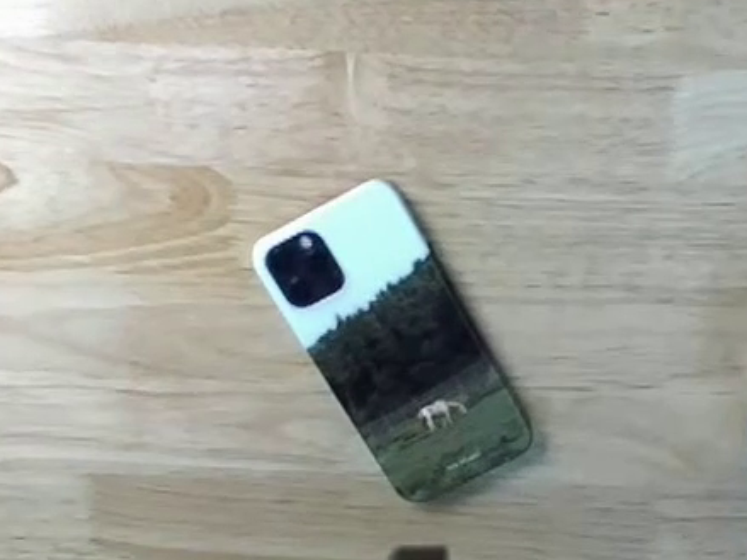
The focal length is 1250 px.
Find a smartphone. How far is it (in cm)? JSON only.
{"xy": [366, 298], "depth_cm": 57.1}
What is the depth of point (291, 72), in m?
0.539
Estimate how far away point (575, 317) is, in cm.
58.9
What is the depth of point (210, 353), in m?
0.589
